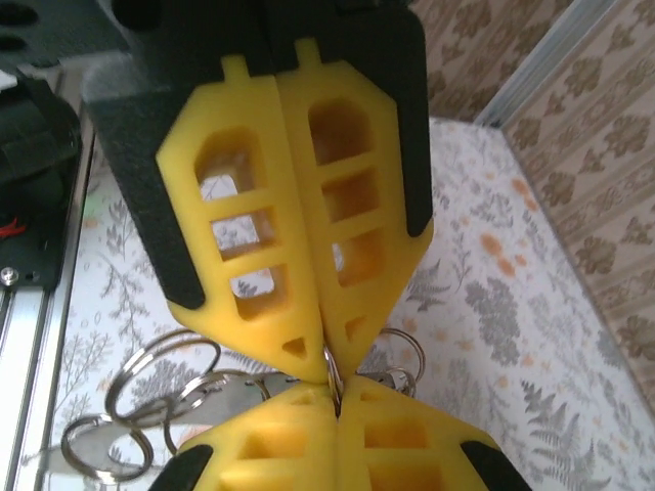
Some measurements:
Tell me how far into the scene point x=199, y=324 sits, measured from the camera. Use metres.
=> The camera is 0.069 m from point x=199, y=324.
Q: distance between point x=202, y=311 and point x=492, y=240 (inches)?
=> Straight line: 24.3 in.
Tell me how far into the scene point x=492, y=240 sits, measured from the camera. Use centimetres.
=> I'd estimate 62.1 cm.
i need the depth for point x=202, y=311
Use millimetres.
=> It's about 68 mm away.
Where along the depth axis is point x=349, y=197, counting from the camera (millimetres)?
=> Its depth is about 81 mm.
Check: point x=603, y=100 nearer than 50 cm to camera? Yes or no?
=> no
